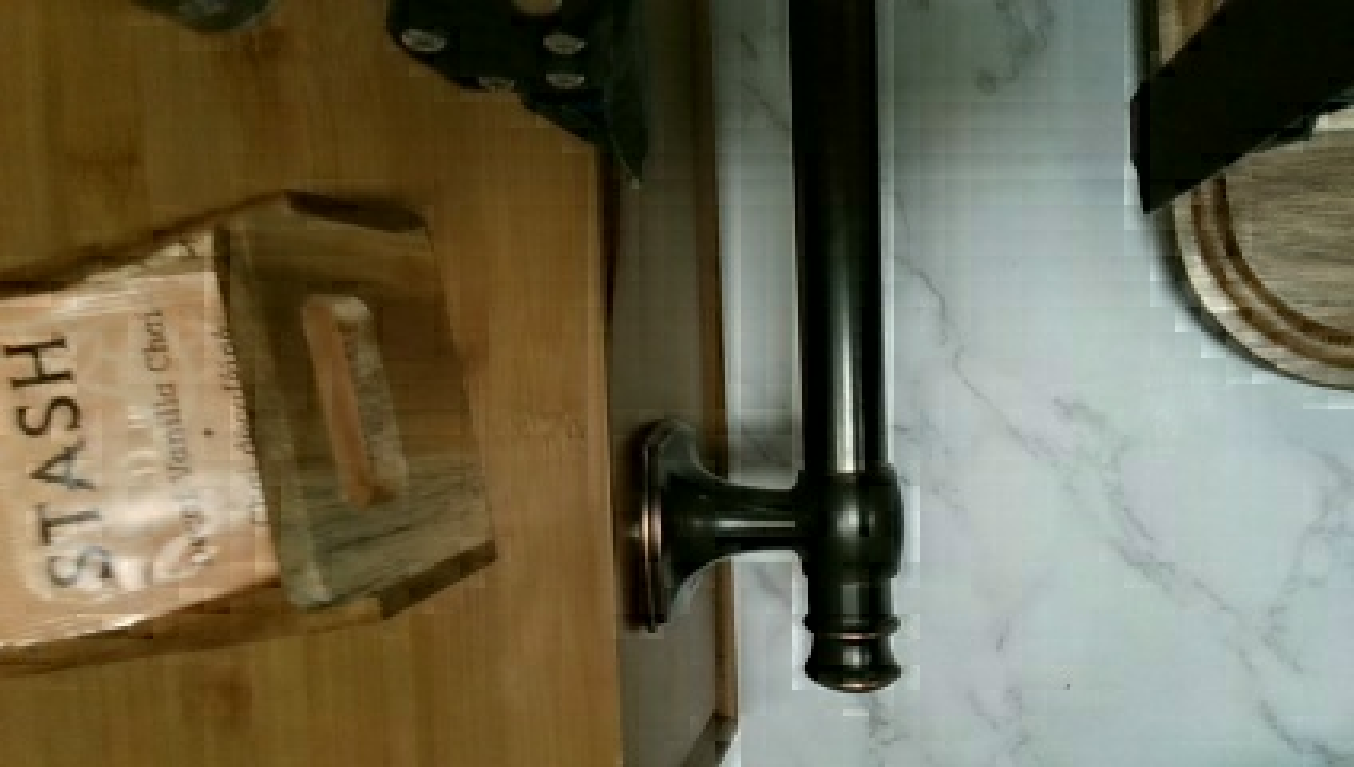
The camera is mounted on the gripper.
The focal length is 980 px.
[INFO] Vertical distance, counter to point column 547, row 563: 12.5 cm.
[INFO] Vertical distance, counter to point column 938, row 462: 0.0 cm.
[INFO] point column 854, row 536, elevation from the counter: 8.4 cm.
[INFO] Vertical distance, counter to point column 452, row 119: 12.5 cm.
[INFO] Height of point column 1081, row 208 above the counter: 0.0 cm.
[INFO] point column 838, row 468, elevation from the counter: 8.2 cm.
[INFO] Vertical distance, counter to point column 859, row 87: 8.2 cm.
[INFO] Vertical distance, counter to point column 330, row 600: 18.3 cm.
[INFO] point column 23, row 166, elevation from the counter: 12.5 cm.
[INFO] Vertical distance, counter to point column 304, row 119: 12.5 cm.
